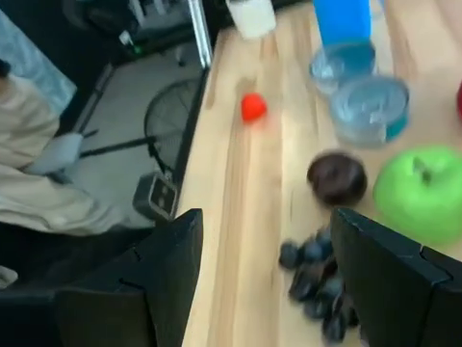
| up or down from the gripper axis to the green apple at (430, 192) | down |
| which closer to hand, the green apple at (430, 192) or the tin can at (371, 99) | the green apple |
